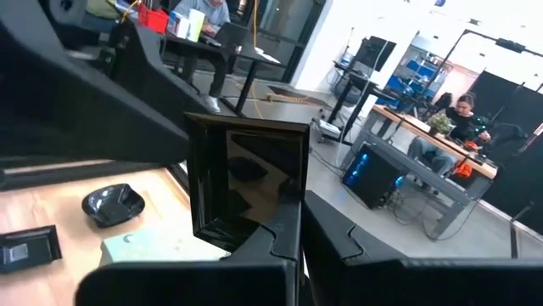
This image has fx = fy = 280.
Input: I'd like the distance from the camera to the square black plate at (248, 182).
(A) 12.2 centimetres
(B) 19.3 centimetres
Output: (A) 12.2 centimetres
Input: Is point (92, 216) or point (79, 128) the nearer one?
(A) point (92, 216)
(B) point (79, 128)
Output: (B) point (79, 128)
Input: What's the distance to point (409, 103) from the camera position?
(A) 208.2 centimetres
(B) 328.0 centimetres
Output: (B) 328.0 centimetres
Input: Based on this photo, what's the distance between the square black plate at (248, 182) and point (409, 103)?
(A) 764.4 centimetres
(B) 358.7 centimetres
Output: (B) 358.7 centimetres
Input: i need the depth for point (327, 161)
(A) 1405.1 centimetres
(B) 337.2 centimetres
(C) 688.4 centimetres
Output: (B) 337.2 centimetres
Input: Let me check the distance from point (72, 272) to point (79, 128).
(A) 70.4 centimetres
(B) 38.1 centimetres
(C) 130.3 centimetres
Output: (B) 38.1 centimetres
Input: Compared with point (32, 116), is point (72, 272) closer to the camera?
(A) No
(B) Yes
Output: (A) No
